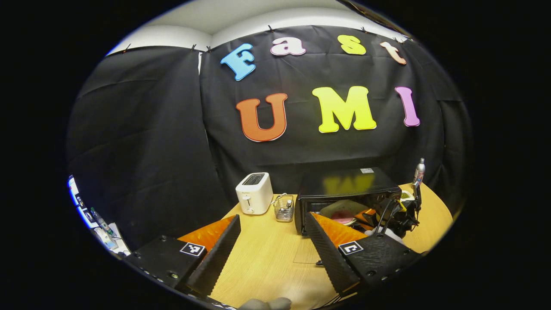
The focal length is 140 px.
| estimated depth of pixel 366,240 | 6.4 cm |
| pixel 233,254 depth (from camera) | 33.0 cm |
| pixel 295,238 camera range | 38.7 cm |
